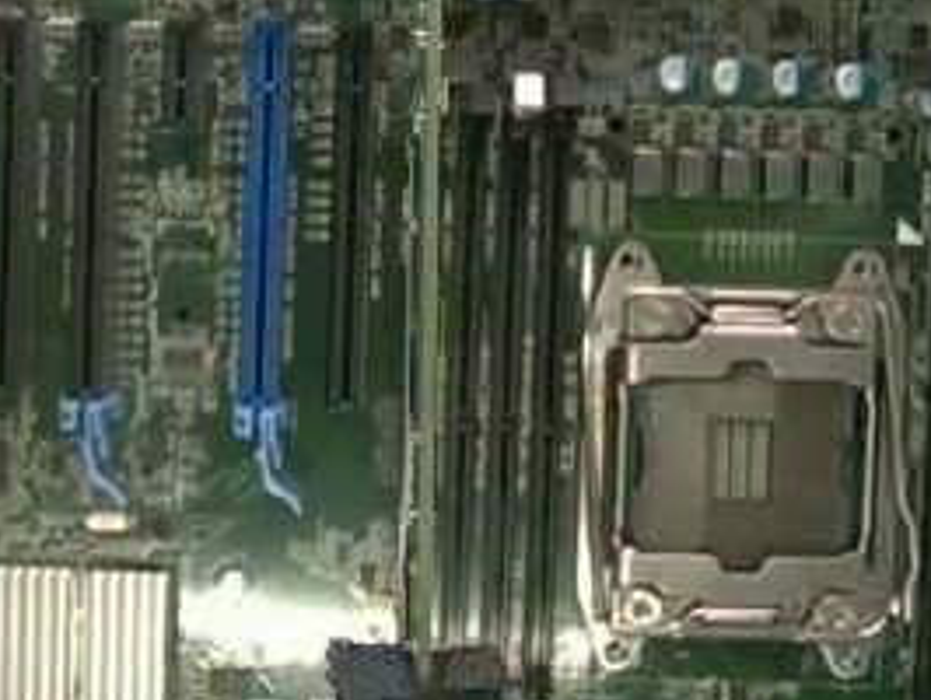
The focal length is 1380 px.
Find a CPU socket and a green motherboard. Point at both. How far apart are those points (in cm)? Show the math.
CPU socket: pixel (747, 495), depth ≈ 32.8 cm
Green motherboard: pixel (295, 110), depth ≈ 33.3 cm
Gap across the image ≈ 14.2 cm
Depth gap = 33.3 - 32.8 = 0.5 cm
Straight-line distance = √(gap across the image² + depth gap²) = √(14.2² + 0.5²) = 14.2 cm
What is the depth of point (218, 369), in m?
0.334
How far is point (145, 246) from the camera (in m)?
0.334
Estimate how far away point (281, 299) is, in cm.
33.2
